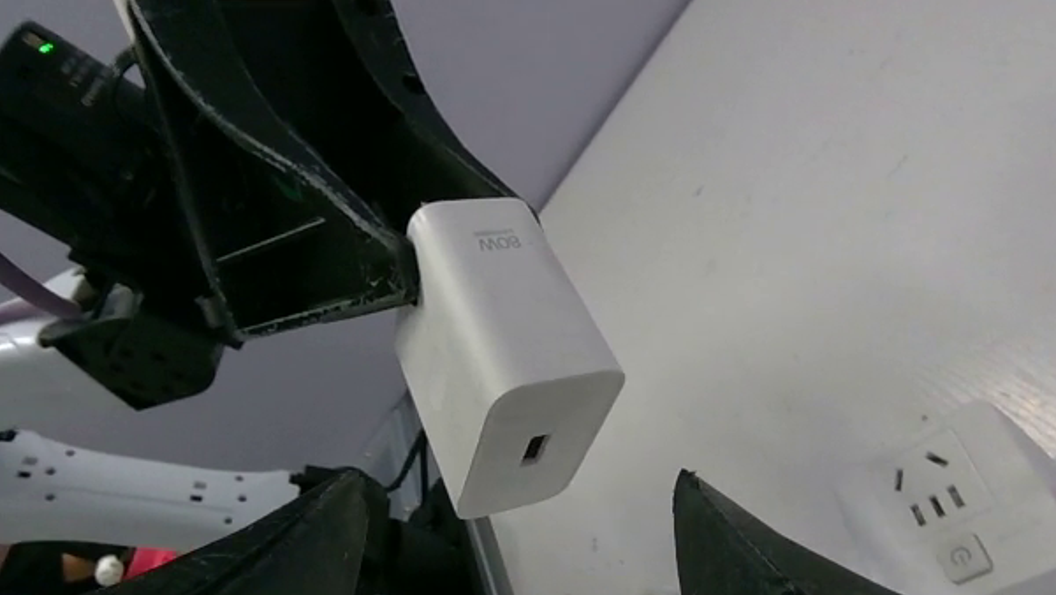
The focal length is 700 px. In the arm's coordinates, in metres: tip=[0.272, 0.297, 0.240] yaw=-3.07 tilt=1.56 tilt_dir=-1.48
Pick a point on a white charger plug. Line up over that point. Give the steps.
White charger plug: pixel (514, 375)
Spot straight below the gripper: (517, 488)
Gap right in the image ~ 0.021 m
Gap up in the image ~ 0.009 m
Image right, in the arm's axes = (cos(yaw), sin(yaw)) = (cos(-3.07), sin(-3.07)) = (-0.997, -0.072)
Image up, in the arm's axes = (-sin(yaw), cos(yaw)) = (0.072, -0.997)
Move = gap right * image right + gap up * image up = 0.021 * (-0.997, -0.072) + 0.009 * (0.072, -0.997) = (-0.020, -0.010) m
New position = tip + move = (0.272, 0.297) + (-0.020, -0.010) = (0.252, 0.287) m
Length of the move = sqrt((-0.020)**2 + (-0.010)**2) = 0.022 m
Lined up to begin with (within 0.02 m)? 0.022 >= 0.02, so no
